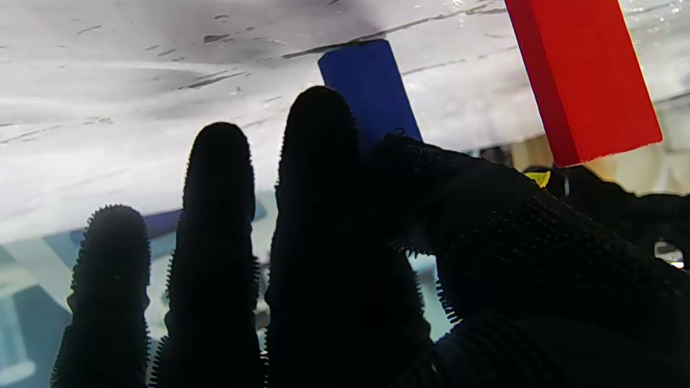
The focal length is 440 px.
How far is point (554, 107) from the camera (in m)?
0.085
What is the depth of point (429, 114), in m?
0.264
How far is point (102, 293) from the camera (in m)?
0.116
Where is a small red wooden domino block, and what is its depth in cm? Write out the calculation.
Position in the image: (576, 46)
Edge pixels: (524, 63), (628, 31)
Size in pixels = √((628 − 524)² + (63 − 31)²) = 109 px
Actual size ≈ 2.1 cm
Distance from the camera = focal length × actual size ÷ size in pixels = 440 × 2.1 ÷ 109 = 8.5 cm
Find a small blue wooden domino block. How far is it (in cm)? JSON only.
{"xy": [368, 90], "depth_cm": 11.2}
